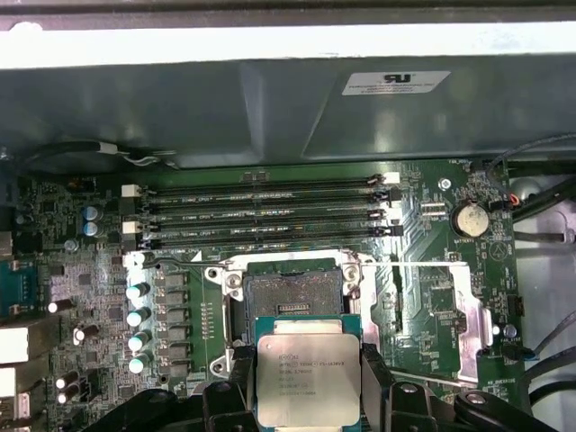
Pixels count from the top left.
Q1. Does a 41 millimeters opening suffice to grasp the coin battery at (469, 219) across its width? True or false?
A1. True.

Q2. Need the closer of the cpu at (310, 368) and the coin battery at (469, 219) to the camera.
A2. The cpu is closer.

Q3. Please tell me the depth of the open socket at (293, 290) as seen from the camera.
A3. About 212 millimeters.

